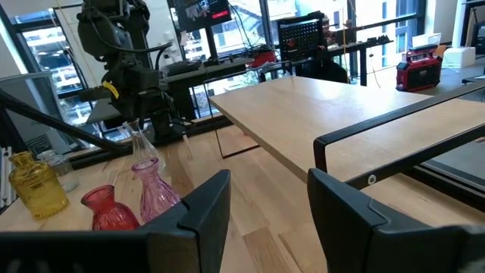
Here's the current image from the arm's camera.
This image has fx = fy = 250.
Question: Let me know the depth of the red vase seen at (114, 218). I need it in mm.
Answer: 294 mm

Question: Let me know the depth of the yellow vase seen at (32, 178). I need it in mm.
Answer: 452 mm

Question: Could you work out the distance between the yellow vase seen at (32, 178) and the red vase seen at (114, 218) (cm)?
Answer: 28.6 cm

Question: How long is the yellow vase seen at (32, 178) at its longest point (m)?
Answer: 0.130 m

